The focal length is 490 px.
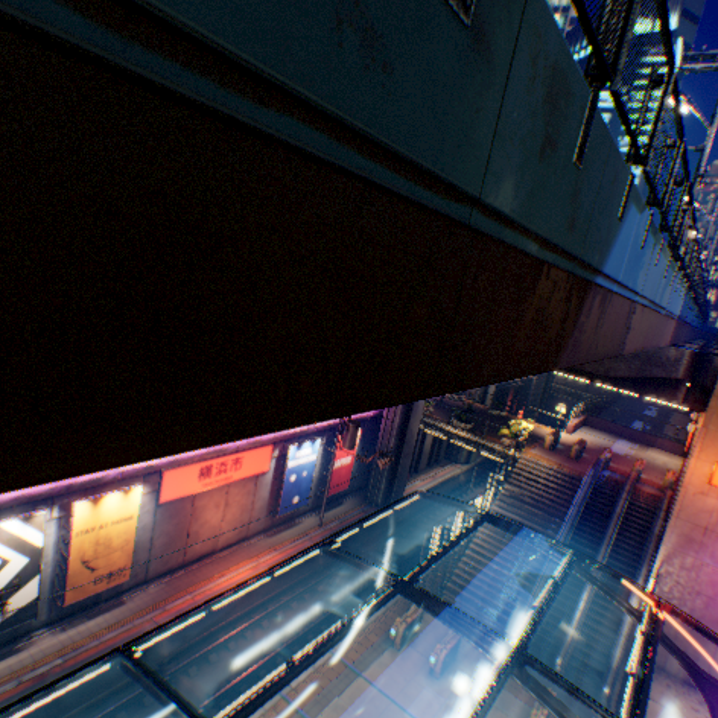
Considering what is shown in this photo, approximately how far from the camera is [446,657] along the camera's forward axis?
20859mm

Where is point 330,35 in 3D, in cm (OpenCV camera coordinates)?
(-10, -114, 169)

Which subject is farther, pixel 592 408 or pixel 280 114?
pixel 592 408

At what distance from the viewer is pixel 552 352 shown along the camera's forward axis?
219 inches

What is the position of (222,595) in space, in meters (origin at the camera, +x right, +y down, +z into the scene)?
(-3.79, 6.58, 13.60)

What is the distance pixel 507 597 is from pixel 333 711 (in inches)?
445

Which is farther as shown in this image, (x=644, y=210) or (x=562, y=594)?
(x=562, y=594)

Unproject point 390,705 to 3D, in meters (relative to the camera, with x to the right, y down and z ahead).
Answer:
(1.20, 13.31, 18.92)

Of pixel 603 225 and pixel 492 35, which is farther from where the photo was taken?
pixel 603 225

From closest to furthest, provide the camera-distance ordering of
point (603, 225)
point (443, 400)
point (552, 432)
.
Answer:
point (603, 225) < point (552, 432) < point (443, 400)

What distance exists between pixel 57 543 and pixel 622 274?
67.9 ft

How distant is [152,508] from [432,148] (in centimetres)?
2274

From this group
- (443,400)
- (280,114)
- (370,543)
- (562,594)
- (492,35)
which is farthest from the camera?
(443,400)

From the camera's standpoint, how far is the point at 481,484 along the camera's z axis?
4507 centimetres

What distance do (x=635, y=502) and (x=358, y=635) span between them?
17721 millimetres

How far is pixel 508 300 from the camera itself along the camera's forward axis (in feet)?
13.0

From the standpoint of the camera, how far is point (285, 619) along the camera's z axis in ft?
78.2

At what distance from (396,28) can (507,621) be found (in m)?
27.8

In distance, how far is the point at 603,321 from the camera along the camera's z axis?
7580 millimetres

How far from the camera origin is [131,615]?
67.5ft

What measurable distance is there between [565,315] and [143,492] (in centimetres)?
2020

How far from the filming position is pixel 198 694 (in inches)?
752

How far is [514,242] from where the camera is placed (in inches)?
145
